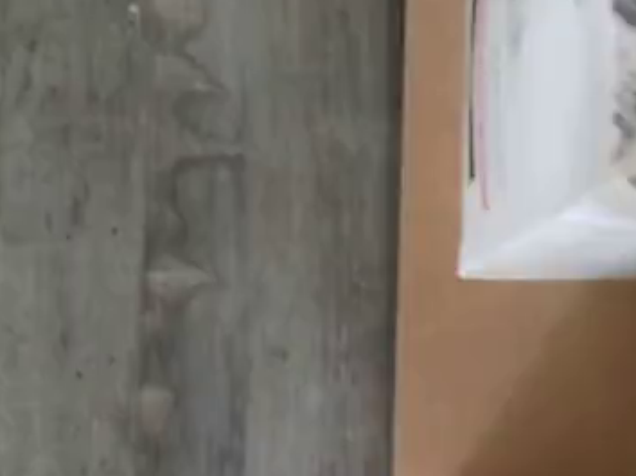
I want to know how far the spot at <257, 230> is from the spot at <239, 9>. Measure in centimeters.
8.9 cm
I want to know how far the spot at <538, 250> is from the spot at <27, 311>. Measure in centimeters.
22.6 cm
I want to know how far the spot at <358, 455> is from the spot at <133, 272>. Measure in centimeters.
11.1 cm
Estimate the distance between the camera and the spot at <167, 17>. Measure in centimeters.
43.2 cm
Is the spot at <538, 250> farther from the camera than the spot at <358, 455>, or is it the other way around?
the spot at <358, 455>
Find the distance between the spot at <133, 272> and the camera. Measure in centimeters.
41.8 cm
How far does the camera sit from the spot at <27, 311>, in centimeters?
41.5 cm
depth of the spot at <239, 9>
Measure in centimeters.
43.3 cm
